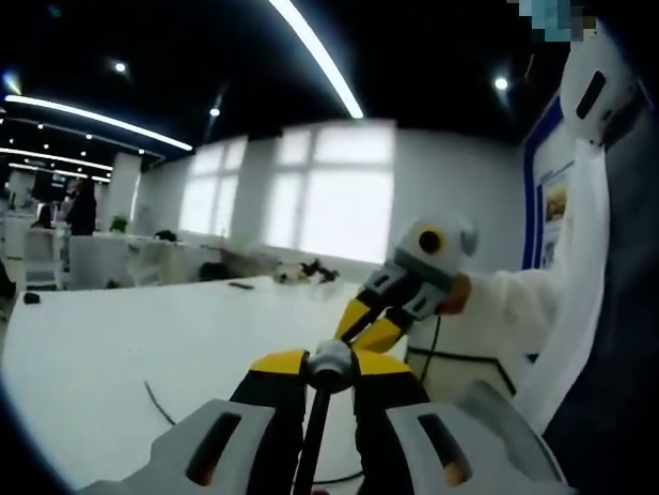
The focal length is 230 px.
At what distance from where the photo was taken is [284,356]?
94mm

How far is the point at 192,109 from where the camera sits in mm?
2785

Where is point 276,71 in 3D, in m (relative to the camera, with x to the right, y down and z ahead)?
(-0.649, -2.160, 2.093)

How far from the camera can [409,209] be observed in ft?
7.69

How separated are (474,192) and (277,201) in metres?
2.47

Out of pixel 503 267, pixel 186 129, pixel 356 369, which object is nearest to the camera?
pixel 356 369

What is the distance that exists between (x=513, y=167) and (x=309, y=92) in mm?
2739

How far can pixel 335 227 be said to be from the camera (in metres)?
2.64

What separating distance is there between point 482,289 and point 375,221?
7.440 feet

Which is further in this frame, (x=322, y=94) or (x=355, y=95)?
(x=322, y=94)

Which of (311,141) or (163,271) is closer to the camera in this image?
(163,271)

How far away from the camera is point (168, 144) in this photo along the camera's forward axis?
12.164 ft

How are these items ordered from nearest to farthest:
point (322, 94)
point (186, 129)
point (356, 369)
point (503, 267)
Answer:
point (356, 369) < point (503, 267) < point (322, 94) < point (186, 129)

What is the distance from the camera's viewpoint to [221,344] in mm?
596

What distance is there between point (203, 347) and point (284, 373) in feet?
2.09

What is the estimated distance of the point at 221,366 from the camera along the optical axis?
19.07 inches

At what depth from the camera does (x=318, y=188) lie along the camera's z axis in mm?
2743

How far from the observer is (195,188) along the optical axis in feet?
11.91

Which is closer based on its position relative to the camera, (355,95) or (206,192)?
(355,95)

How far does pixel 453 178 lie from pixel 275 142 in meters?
2.47

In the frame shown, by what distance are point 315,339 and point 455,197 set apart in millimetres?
2165

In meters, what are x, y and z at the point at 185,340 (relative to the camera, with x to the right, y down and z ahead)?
(-0.445, 0.287, 0.552)

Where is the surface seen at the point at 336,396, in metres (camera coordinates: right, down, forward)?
(0.018, 0.354, 0.456)
